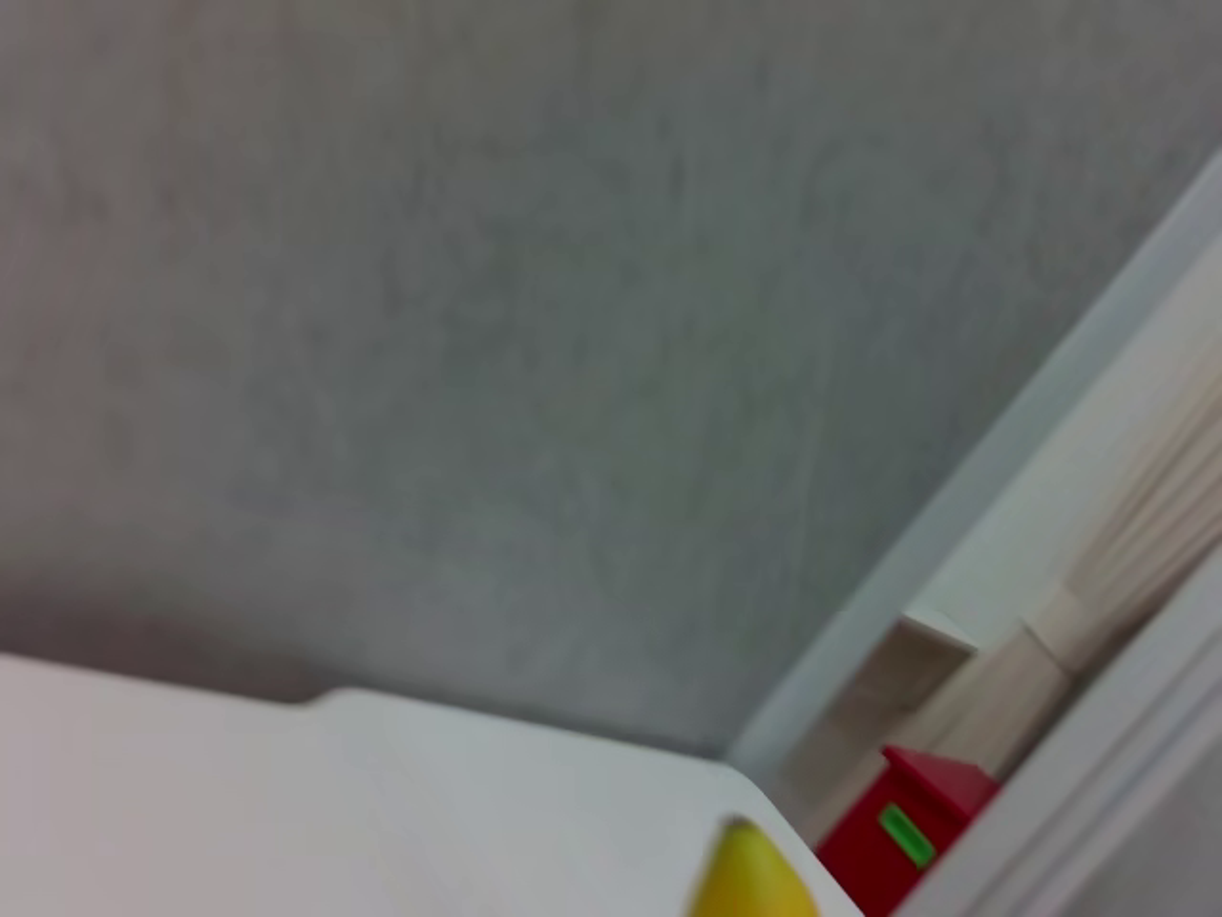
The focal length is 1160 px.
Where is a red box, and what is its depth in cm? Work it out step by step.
Location: (896, 826)
Edge pixels: (866, 793), (938, 855)
Size in the image = sqrt((938 - 866)^2 + (855 - 793)^2) = 95 px
Actual size ≈ 9.9 cm
Depth = focal length * actual size / size in the image = 1160 * 9.9 / 95 = 120.9 cm
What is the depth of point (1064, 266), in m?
0.68
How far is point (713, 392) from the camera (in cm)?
60.0
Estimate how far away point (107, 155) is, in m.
0.40
